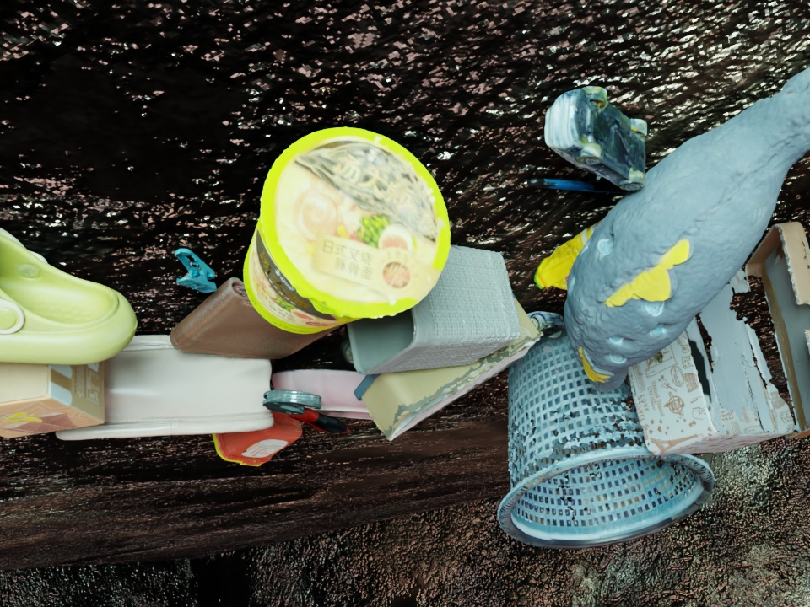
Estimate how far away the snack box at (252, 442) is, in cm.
93.7
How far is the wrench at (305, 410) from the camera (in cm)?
78.8
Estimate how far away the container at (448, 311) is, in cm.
62.5
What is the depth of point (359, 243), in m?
0.43
